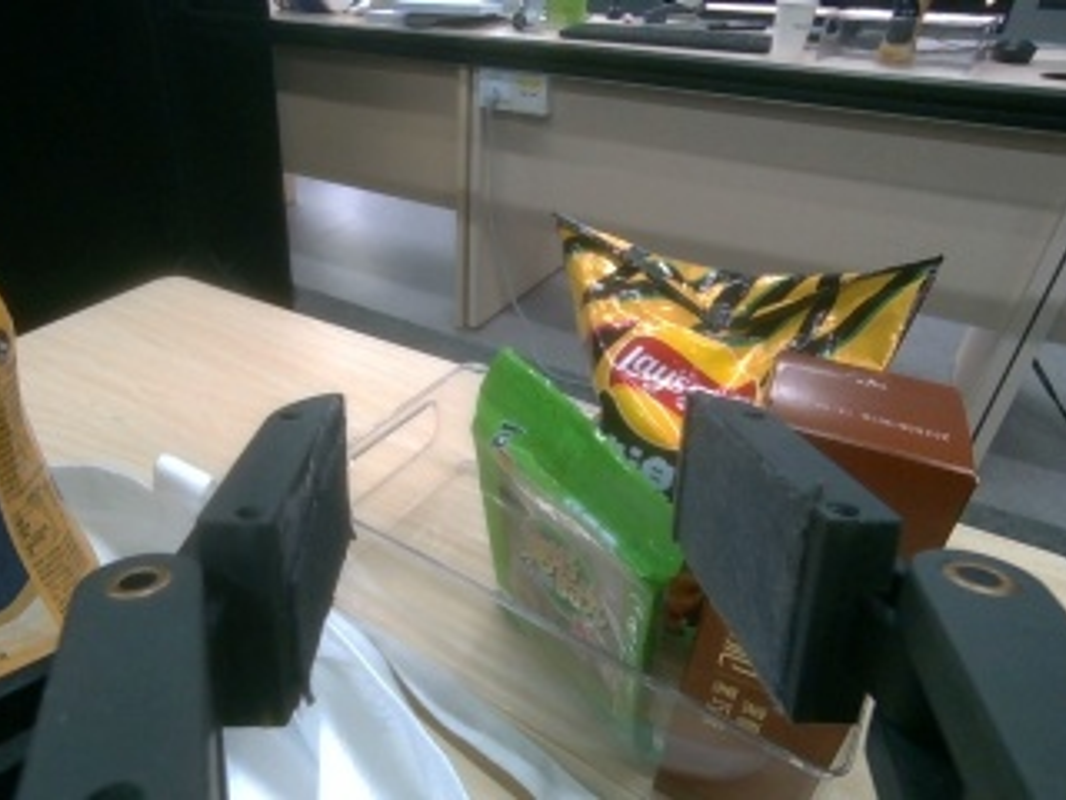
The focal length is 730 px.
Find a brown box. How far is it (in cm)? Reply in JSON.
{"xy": [884, 421], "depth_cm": 19.7}
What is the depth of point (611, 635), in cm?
27.8
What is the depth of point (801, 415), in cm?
19.9
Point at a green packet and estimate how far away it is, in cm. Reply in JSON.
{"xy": [587, 558], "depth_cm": 26.6}
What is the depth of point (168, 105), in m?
1.438
